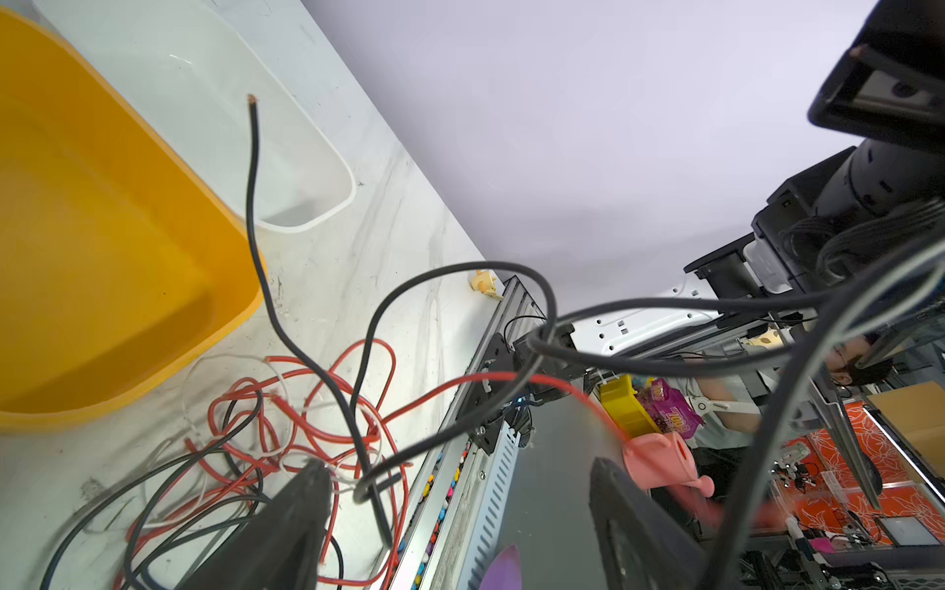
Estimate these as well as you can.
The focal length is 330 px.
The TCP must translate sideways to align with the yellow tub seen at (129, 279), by 24.5cm left.
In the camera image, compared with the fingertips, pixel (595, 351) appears higher.
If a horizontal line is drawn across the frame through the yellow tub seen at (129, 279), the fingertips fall below it.
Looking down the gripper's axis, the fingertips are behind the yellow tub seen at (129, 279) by 16.5cm.
